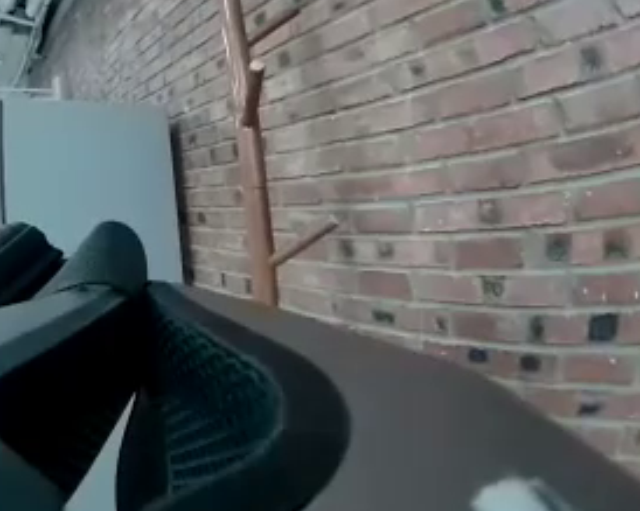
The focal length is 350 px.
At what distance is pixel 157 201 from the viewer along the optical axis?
92.0 centimetres

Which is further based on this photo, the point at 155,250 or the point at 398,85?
the point at 155,250

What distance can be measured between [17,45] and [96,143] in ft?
8.811

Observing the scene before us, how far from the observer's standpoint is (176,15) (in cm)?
87.8

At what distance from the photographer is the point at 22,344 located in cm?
6.0

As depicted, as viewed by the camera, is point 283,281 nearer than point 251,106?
No

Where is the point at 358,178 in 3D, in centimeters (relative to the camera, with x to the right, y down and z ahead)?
(7.5, -13.9, 69.4)

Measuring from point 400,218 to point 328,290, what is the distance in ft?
0.734

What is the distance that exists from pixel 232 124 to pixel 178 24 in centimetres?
43.4

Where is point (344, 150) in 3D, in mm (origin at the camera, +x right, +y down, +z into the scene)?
(54, -195, 694)

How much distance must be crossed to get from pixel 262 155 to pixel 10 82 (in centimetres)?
383.6

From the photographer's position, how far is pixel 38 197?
63.9cm

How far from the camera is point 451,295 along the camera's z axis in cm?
64.9

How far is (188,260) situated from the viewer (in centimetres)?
111.4

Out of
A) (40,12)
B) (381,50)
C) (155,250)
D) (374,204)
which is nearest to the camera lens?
(381,50)

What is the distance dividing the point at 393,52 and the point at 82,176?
75.1 centimetres

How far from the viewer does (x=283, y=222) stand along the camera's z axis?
0.834 meters

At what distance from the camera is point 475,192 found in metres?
0.584

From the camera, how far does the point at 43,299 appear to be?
0.270 feet

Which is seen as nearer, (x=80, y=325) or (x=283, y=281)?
(x=80, y=325)

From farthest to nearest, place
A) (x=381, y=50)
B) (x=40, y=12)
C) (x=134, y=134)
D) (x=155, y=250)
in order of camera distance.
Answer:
(x=40, y=12)
(x=155, y=250)
(x=134, y=134)
(x=381, y=50)

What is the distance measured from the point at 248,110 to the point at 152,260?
0.688 metres

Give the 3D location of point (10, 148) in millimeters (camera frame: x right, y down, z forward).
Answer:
(-681, -198, 562)
